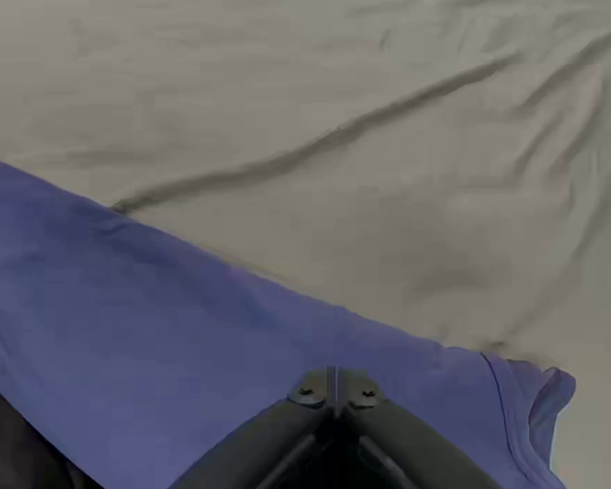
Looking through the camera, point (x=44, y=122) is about 35.5 cm away.
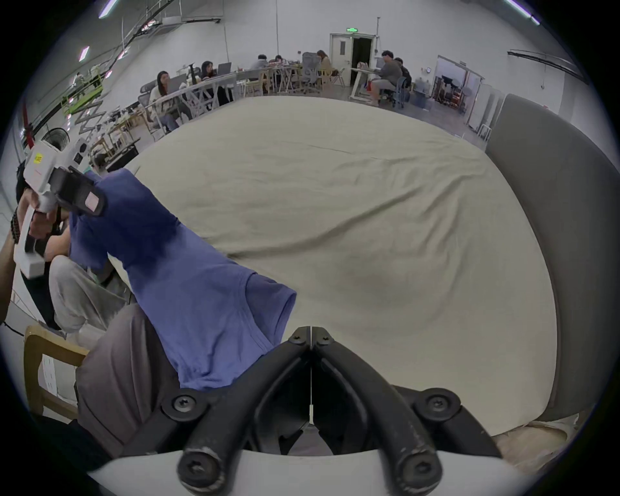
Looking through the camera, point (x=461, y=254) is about 28.9 cm away.
